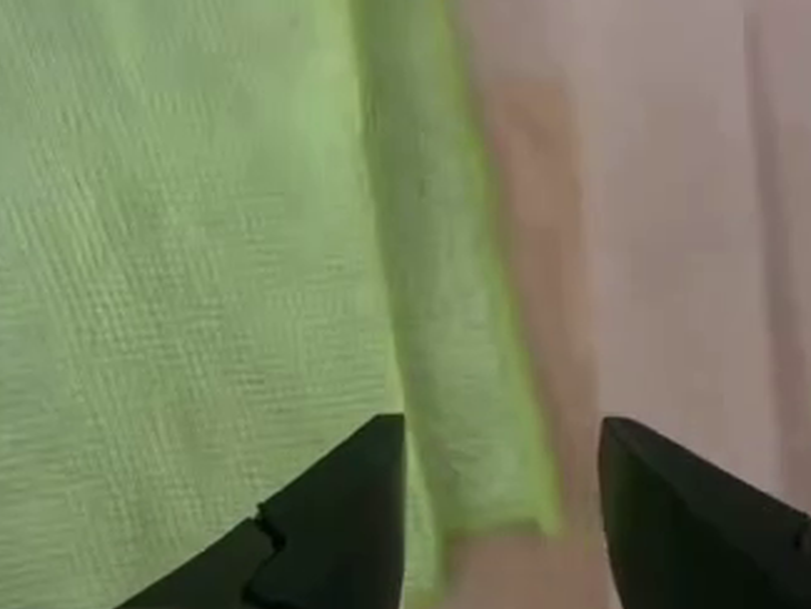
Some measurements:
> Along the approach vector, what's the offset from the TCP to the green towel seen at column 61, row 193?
3.6 centimeters
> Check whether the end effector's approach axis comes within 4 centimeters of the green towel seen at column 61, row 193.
no
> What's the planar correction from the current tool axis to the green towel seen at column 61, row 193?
left 7.2 centimeters, then up 2.8 centimeters
